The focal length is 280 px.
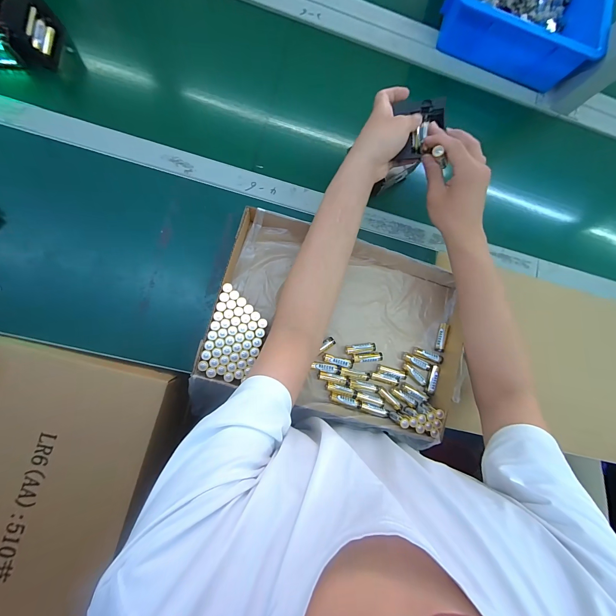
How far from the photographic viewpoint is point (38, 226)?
0.427 metres

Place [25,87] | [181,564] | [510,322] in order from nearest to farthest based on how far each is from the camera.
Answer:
[181,564] < [510,322] < [25,87]

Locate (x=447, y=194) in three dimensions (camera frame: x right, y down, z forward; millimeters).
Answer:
(192, -156, 385)

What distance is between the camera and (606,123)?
23.56 inches

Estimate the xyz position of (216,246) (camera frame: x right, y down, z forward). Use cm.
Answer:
(-15.0, -10.1, 46.4)

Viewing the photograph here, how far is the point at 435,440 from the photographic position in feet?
1.397

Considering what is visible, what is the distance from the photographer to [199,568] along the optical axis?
0.186 metres

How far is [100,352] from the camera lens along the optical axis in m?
0.457

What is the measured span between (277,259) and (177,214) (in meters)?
0.174

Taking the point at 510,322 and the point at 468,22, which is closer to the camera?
the point at 510,322

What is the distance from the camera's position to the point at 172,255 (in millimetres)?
450

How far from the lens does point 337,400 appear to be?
45.1cm

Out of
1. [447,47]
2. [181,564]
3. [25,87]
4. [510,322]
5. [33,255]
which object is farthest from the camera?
[447,47]

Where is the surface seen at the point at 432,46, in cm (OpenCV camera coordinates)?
(24.1, -50.8, 54.2)

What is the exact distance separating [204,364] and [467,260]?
39.6 cm

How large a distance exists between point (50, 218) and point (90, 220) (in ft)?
0.185

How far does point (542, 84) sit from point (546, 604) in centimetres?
78.8

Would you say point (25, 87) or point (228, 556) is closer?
point (228, 556)

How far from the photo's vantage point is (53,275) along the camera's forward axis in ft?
1.401

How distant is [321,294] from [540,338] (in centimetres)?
64.7

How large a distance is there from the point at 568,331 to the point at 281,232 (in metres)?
0.691

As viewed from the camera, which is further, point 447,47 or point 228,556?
point 447,47

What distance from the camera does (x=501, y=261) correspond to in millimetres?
526
